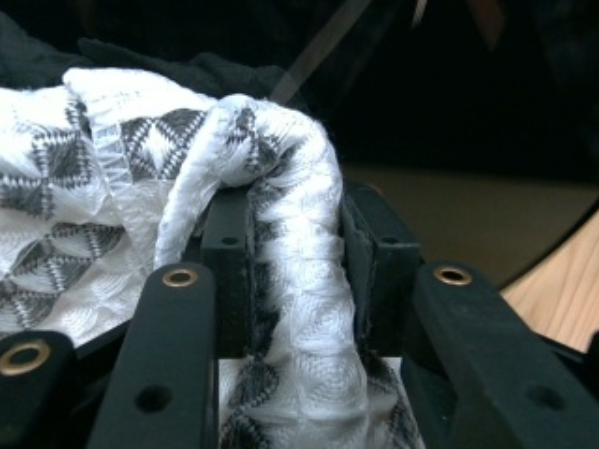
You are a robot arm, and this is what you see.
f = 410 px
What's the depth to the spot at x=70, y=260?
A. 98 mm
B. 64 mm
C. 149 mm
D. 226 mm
A.
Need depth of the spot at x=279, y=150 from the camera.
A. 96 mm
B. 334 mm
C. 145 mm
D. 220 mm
A.
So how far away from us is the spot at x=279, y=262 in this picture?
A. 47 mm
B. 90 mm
B.
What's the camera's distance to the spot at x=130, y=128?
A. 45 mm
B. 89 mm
B.
